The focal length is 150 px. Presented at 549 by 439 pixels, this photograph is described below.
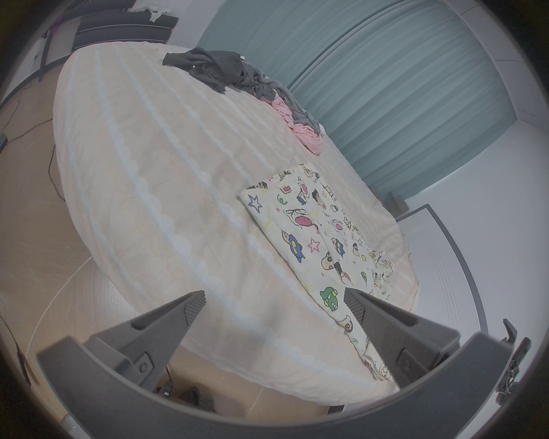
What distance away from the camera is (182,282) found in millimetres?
125

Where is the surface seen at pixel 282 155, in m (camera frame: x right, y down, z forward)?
(0.024, -0.168, 0.372)

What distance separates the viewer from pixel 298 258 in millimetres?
218

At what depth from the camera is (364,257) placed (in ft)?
1.349

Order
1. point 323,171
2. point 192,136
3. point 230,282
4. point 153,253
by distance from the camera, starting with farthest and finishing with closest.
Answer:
point 323,171 > point 192,136 > point 230,282 > point 153,253

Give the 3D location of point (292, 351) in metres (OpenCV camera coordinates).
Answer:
(0.025, 0.175, 0.154)

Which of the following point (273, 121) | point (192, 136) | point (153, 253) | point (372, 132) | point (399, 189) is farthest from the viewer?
point (399, 189)

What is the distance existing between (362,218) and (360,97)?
127.8 centimetres

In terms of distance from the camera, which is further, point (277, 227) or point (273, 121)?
point (273, 121)

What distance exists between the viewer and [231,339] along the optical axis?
0.419ft

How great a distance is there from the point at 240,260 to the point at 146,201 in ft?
0.415

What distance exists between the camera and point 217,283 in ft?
0.472

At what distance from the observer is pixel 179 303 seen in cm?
6.6

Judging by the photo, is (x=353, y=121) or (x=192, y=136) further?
(x=353, y=121)

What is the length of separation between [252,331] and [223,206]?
157mm

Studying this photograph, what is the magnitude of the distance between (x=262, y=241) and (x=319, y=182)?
311 mm

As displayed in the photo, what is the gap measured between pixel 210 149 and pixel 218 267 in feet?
0.615

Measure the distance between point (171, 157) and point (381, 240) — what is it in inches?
32.58

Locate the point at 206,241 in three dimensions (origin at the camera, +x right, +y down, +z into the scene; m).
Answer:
(-0.076, 0.024, 0.157)

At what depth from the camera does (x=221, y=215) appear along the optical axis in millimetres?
183

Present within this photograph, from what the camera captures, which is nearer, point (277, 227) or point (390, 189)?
point (277, 227)

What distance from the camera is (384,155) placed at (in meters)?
1.228

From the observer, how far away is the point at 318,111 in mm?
1242
